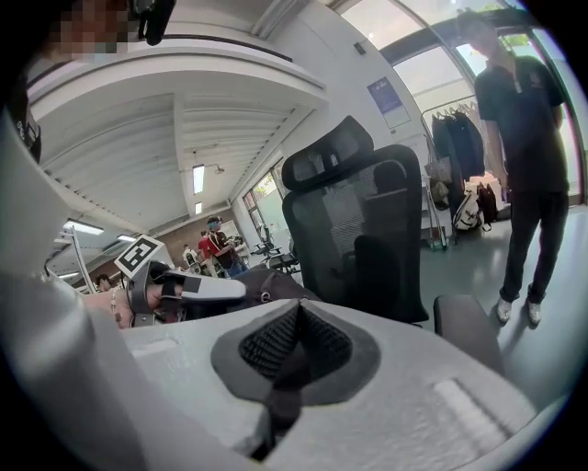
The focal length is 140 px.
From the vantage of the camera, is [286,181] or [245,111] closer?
[286,181]

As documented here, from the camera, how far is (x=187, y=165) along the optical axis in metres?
1.982

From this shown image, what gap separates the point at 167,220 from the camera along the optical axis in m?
3.791

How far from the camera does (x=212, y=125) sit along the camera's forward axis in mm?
1601

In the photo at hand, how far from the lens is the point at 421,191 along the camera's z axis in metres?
0.274

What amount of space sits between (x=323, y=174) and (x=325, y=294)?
48.2cm

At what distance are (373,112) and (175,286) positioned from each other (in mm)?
2346

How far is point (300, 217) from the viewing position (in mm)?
577

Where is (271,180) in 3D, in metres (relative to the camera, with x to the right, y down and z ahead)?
(-0.673, -1.425, 3.688)

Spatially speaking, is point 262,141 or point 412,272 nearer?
point 412,272

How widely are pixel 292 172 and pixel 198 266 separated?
5.190m

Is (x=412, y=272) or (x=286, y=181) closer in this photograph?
(x=412, y=272)

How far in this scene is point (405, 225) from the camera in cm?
31.5

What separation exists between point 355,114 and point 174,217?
5737mm

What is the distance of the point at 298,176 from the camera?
0.526 metres

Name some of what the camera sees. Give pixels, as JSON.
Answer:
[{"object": "bag", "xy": [275, 285]}]

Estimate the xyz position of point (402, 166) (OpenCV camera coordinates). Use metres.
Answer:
(0.282, -0.172, 0.292)

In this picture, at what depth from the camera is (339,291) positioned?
0.505 meters
